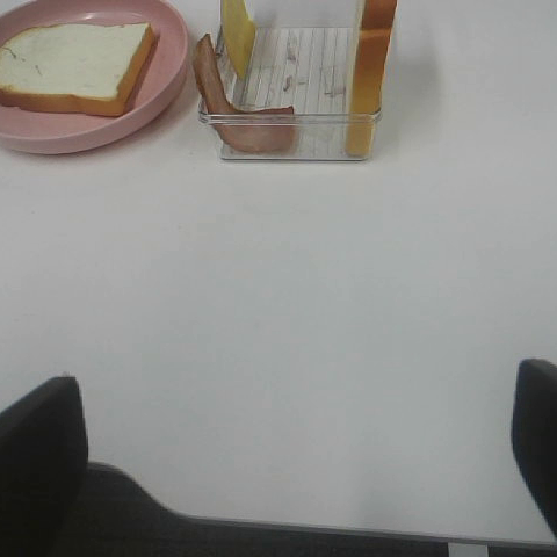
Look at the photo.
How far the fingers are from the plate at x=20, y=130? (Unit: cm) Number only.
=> 44.0
